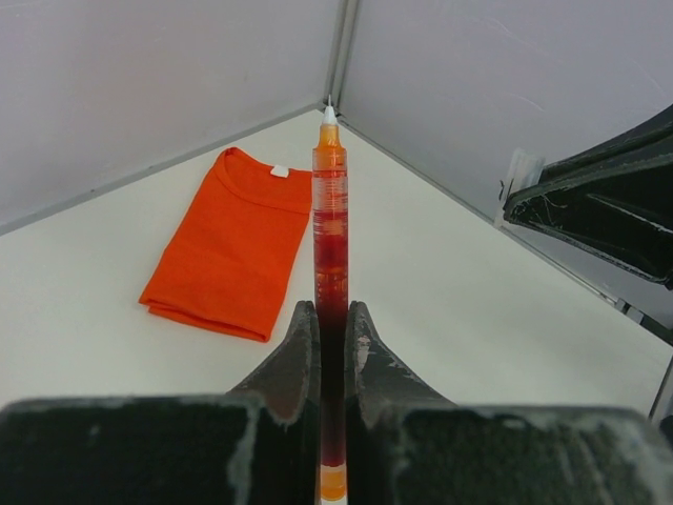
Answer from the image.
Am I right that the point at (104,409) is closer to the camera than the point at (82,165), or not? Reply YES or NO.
YES.

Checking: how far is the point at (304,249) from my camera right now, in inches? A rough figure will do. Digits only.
24

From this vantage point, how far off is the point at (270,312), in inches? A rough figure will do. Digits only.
21

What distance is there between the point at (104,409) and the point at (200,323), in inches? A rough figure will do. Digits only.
20

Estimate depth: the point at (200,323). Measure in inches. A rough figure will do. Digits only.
20

